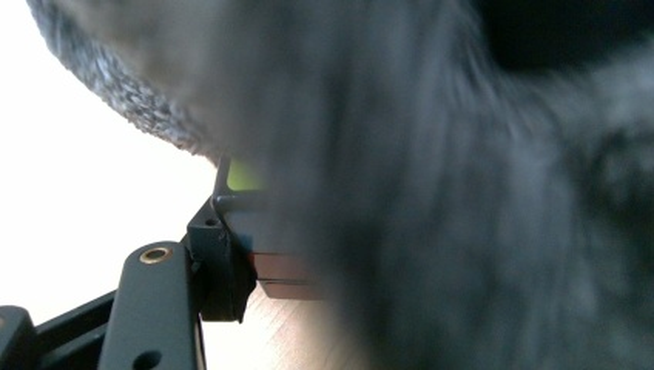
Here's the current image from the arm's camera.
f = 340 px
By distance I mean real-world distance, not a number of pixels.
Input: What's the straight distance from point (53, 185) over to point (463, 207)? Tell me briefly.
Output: 0.215 metres
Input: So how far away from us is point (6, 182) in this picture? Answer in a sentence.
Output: That's 0.188 metres.
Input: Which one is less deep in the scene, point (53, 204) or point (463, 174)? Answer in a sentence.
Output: That's point (463, 174).
